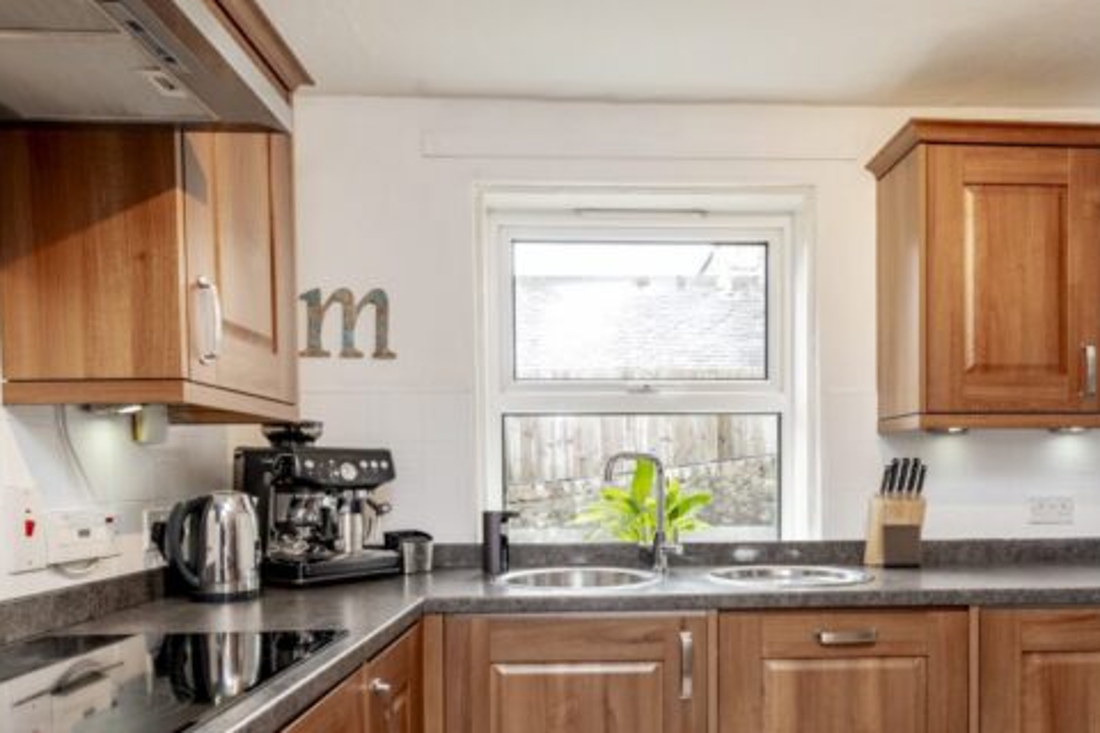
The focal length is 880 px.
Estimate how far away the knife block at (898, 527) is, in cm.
252.5
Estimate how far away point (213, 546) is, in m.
1.912
